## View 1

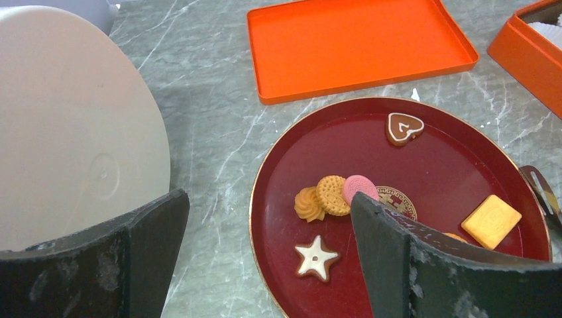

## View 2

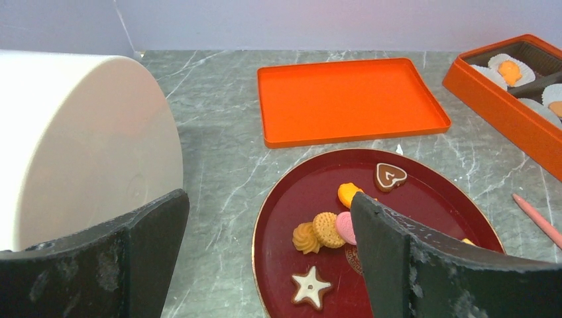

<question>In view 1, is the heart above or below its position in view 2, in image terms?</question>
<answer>above</answer>
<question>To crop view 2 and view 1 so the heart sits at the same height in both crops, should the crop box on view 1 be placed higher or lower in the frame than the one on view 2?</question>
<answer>higher</answer>
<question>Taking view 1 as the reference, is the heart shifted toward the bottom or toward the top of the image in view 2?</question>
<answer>toward the bottom</answer>
